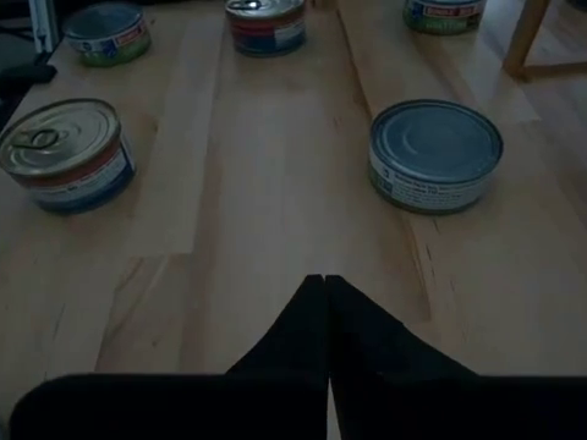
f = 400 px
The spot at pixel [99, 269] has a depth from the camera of 25.1 centimetres.
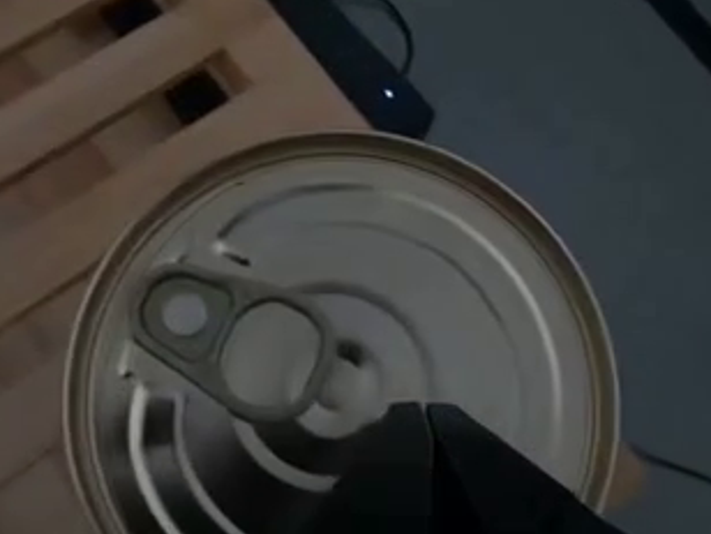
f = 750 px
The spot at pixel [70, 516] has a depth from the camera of 14.5 centimetres.
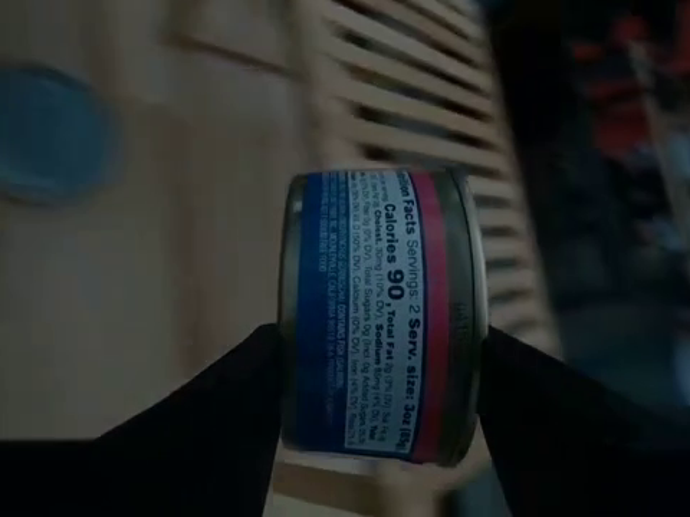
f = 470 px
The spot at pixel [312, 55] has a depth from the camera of 27.8 centimetres.
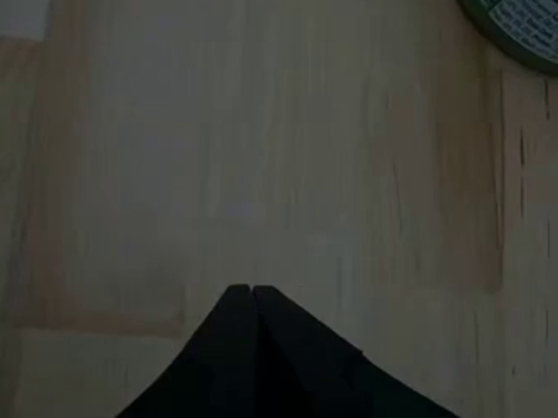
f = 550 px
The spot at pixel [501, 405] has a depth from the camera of 15.9 centimetres.
